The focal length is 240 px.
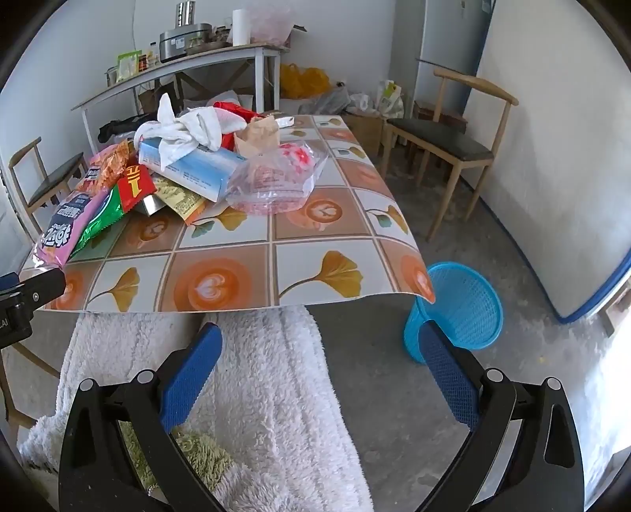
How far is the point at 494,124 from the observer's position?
3.333 feet

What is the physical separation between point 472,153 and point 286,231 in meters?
0.85

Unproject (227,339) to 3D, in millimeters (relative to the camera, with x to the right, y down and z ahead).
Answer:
(-95, 82, 232)

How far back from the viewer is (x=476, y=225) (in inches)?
42.71

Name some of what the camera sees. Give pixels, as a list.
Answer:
- floor [607, 378]

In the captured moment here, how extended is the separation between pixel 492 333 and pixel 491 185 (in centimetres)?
107.4

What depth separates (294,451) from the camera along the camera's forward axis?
6.14 inches

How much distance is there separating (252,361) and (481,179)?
1160 mm

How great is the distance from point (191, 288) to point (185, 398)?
14.3cm

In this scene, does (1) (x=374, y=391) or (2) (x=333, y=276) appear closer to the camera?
(2) (x=333, y=276)

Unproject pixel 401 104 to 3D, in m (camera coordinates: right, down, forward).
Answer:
(0.604, -1.145, 1.440)

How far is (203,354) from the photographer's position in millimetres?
88

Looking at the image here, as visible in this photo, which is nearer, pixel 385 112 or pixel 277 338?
pixel 277 338

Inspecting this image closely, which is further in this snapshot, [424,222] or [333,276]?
[424,222]

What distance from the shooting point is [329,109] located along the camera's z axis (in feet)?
4.14

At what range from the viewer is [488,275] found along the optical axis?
2.797ft

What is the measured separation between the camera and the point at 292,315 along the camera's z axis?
0.933 ft

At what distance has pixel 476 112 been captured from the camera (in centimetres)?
115.4
